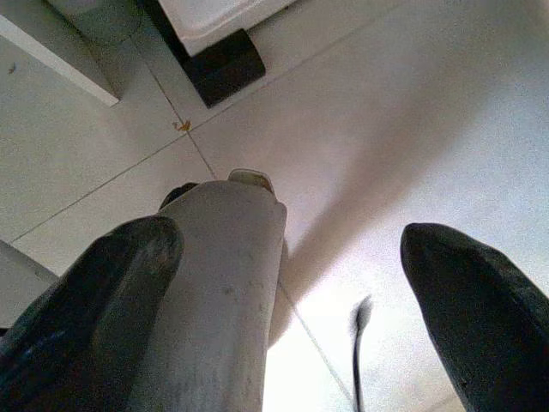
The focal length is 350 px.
viewer distance to pixel <475, 305> - 7.1 centimeters
deeper of pixel <98, 154> and pixel <155, 241> - Pixel <98, 154>
measured depth of pixel <290, 45> - 53.9 centimeters
sensor-to-pixel <466, 161> distance - 53.4 centimeters
camera range to pixel <99, 312> - 6.2 centimeters
pixel <82, 357> distance from viewpoint - 5.7 centimeters
